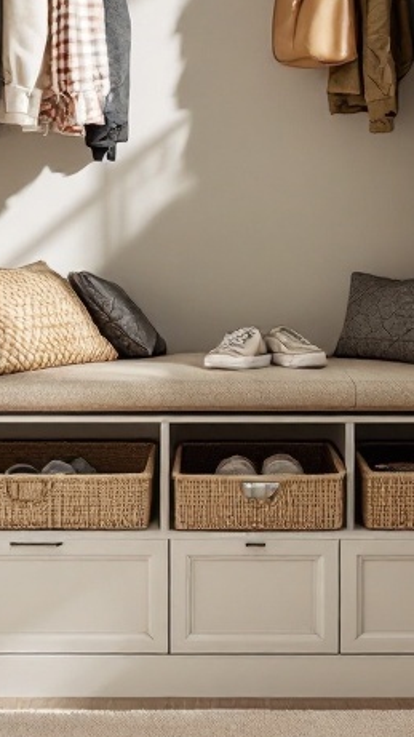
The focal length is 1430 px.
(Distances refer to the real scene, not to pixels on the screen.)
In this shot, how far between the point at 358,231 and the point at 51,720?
5.08 feet

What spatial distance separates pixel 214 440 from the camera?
12.7 feet

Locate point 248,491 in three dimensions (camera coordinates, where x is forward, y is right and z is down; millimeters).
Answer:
(3353, 95, 282)

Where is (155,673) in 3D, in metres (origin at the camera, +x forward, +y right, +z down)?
(3.40, -0.12, 0.70)

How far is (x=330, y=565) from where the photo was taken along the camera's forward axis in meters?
3.39

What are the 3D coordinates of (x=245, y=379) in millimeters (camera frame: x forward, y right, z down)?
(3386, 90, 25)

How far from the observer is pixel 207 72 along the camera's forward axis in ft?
12.7

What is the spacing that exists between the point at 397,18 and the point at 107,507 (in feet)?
4.77

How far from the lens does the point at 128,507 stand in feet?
11.0

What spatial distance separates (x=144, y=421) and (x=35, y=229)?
79cm

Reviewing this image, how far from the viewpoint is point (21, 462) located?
3.72 m

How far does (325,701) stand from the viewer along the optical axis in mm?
3398

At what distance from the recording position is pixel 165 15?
3.84 metres

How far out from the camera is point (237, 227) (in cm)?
391

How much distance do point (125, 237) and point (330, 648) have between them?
1.23 m

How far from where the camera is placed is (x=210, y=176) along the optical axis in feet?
12.8

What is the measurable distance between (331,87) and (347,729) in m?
1.59

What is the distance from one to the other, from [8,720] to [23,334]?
2.89 ft
